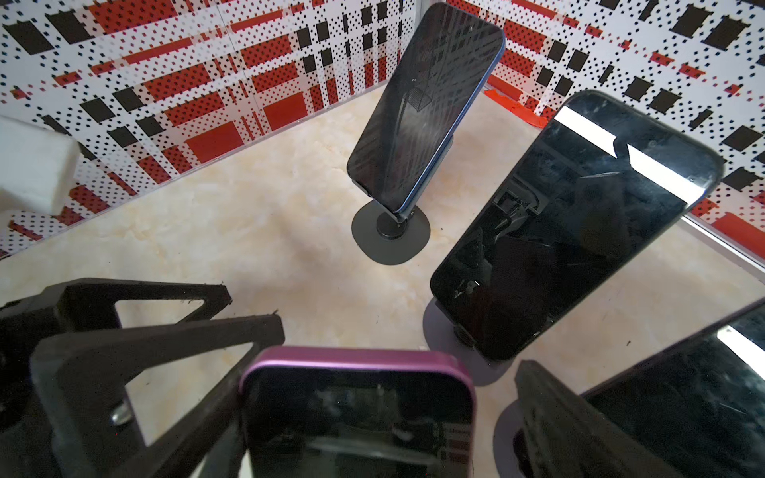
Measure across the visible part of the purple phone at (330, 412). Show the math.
Actual size ~ 6.9 cm
Opposite edges: (242, 412), (475, 412)
Size in the image = 475 - 242 = 233 px
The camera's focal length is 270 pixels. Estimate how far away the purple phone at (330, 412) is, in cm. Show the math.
Distance from the camera = focal length * actual size / size in the image = 270 * 6.9 / 233 = 8.0 cm
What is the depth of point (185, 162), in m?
0.392
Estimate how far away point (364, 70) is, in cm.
48.3
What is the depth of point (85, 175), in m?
0.329
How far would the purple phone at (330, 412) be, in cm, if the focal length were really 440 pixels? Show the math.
Distance from the camera = focal length * actual size / size in the image = 440 * 6.9 / 233 = 13.0 cm
